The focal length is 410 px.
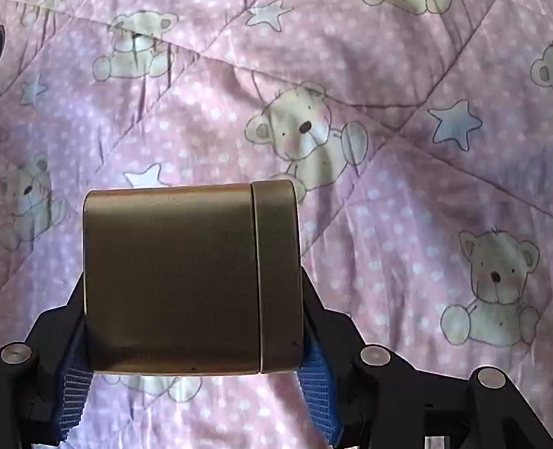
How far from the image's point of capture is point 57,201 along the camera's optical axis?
0.743 feet

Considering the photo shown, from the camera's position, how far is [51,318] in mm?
86

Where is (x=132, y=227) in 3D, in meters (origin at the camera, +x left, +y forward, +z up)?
(0.033, 0.092, -0.001)

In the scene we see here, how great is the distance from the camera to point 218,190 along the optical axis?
96 millimetres

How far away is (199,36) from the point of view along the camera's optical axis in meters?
0.230

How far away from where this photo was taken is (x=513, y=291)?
0.178m

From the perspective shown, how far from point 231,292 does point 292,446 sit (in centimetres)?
13.1

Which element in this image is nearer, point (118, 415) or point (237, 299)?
point (237, 299)

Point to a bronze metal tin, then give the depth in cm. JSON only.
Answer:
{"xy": [191, 280], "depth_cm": 9.2}

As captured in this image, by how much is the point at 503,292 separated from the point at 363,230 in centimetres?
7.9

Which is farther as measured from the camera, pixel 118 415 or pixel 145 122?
pixel 145 122

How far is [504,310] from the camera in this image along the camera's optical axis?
6.96 inches

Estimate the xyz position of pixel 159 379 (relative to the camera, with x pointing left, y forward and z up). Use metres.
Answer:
(0.057, 0.198, -0.082)

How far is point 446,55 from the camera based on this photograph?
0.203m

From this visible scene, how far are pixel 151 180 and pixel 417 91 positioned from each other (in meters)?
0.153

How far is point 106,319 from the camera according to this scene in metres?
0.089

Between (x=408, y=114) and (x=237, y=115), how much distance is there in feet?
0.301

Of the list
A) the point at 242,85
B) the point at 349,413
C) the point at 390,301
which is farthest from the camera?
the point at 242,85
